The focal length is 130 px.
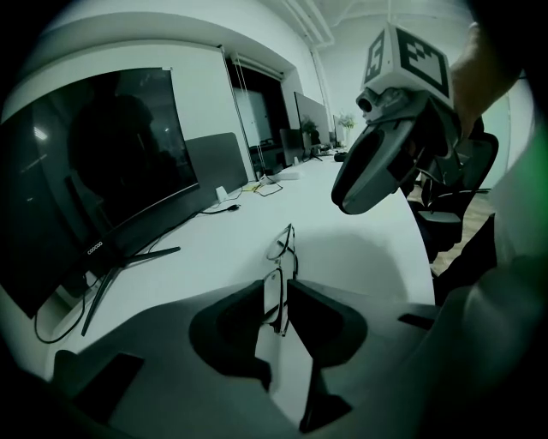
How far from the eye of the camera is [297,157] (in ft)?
3.051

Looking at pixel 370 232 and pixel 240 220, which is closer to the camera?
pixel 370 232

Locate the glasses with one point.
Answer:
[277,292]

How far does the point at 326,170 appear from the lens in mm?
628

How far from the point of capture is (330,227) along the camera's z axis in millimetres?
238

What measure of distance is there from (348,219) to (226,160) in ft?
1.629

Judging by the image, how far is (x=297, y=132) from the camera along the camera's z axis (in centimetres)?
87.3

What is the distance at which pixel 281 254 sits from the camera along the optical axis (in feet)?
0.685

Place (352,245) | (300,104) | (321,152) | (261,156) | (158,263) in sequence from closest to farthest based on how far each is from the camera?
(352,245), (158,263), (300,104), (261,156), (321,152)

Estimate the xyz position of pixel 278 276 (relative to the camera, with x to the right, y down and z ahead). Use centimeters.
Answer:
(0.4, 8.1, 17.4)

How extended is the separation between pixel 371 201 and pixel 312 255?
0.123 m

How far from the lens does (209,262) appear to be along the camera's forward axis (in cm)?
22.1

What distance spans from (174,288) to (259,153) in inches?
46.00

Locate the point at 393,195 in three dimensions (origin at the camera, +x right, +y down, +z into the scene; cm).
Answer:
(32.6, -6.5, 28.3)

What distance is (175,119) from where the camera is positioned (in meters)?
0.238

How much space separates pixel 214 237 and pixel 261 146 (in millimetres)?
1154

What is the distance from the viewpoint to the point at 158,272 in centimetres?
21.3

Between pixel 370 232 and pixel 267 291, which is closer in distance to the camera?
pixel 267 291
